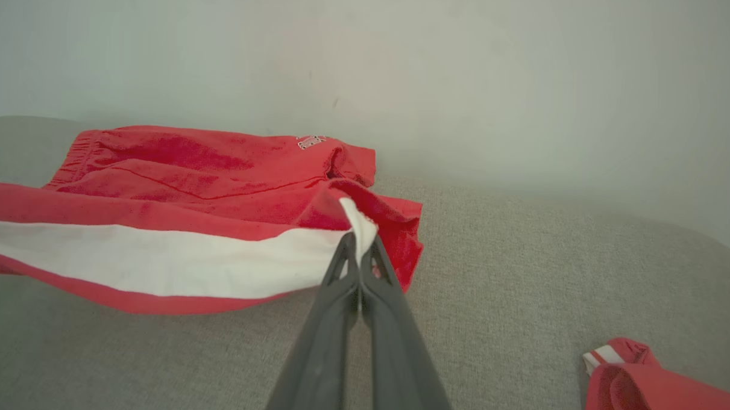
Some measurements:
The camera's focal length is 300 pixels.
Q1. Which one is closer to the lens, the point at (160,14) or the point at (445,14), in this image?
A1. the point at (445,14)

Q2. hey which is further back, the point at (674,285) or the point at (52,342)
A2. the point at (674,285)

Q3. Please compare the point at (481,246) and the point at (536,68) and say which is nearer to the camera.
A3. the point at (481,246)

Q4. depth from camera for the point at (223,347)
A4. 18.8 cm

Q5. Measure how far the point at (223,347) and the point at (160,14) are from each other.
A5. 45.2 cm

